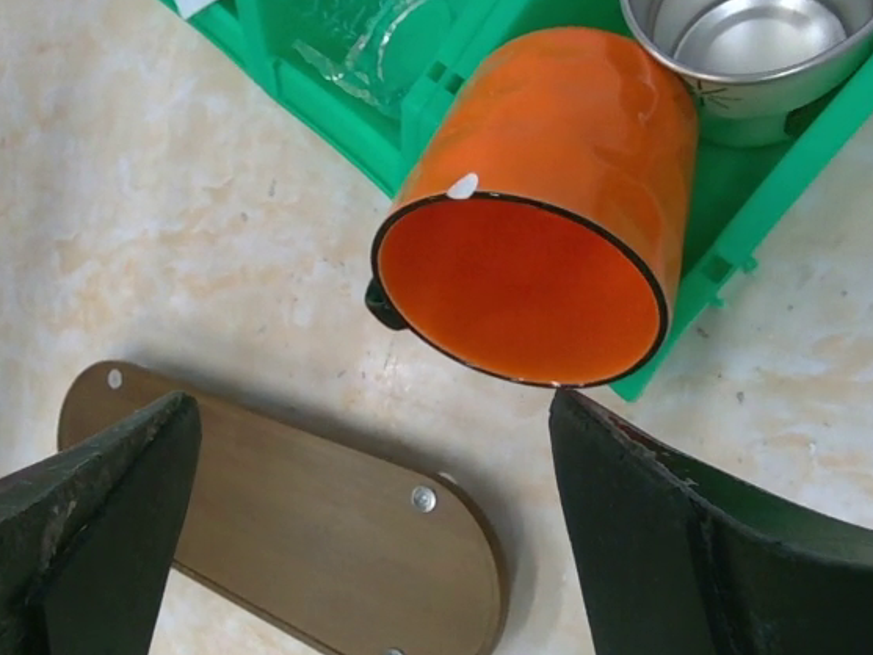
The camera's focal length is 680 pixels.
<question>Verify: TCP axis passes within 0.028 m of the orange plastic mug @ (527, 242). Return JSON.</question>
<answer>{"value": false}</answer>
